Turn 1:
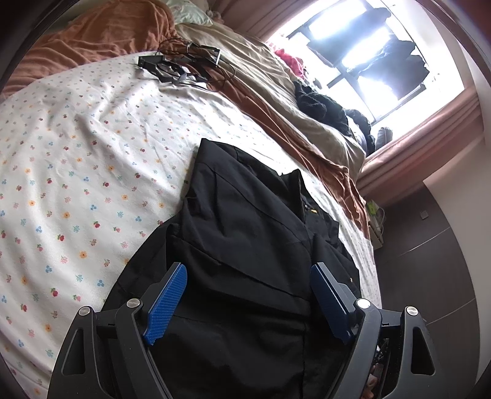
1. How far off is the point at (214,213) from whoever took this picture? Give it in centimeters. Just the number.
24.8
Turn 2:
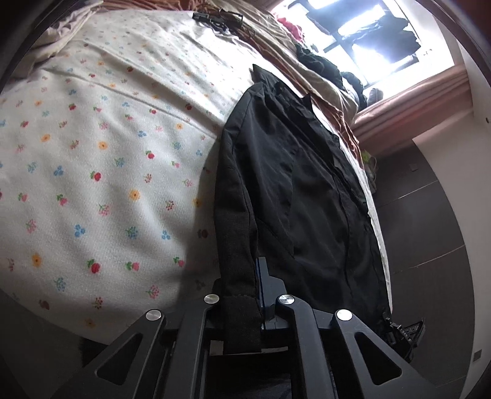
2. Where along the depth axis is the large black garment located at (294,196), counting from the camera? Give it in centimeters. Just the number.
22.4
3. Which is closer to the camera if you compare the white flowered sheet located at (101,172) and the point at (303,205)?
white flowered sheet located at (101,172)
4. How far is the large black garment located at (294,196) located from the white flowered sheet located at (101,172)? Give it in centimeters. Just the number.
20.0
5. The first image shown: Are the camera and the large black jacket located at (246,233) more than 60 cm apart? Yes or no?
No
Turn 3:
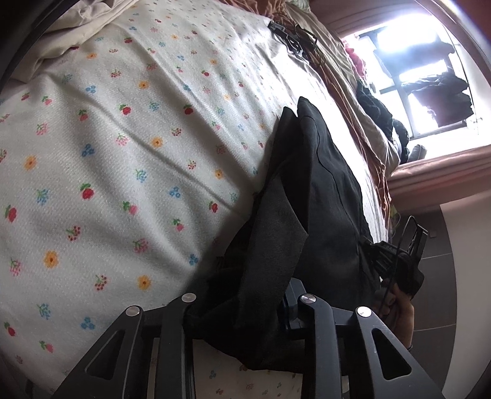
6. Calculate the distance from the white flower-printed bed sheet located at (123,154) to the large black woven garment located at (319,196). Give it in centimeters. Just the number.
18.2
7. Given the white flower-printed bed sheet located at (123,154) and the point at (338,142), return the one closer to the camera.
white flower-printed bed sheet located at (123,154)
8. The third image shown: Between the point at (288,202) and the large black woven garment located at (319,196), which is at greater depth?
large black woven garment located at (319,196)
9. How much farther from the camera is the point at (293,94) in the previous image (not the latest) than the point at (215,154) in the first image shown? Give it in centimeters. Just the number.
19.1
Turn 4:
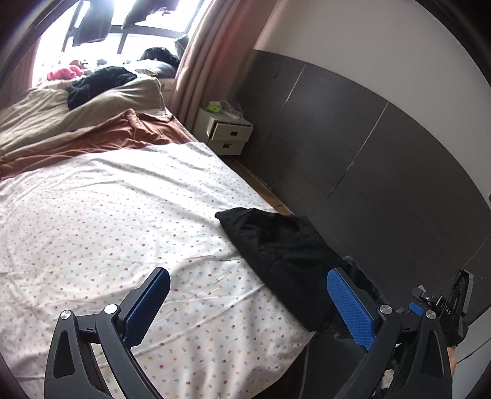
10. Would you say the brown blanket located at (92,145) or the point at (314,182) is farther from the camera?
point at (314,182)
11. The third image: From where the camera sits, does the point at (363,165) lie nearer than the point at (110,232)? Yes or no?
No
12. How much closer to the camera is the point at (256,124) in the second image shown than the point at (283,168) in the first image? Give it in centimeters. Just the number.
27.4
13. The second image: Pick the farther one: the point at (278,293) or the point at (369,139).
point at (369,139)
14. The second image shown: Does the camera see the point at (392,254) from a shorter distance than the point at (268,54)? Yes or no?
No
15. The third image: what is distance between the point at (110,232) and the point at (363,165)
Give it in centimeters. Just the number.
82.4
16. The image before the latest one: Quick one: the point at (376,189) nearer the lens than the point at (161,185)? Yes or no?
No
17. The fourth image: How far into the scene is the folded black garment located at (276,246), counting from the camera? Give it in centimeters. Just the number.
46.2
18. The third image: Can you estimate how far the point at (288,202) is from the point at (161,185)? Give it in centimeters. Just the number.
8.2
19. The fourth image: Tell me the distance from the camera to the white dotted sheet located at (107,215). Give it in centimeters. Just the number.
39.0
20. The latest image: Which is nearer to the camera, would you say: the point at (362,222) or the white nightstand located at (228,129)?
point at (362,222)
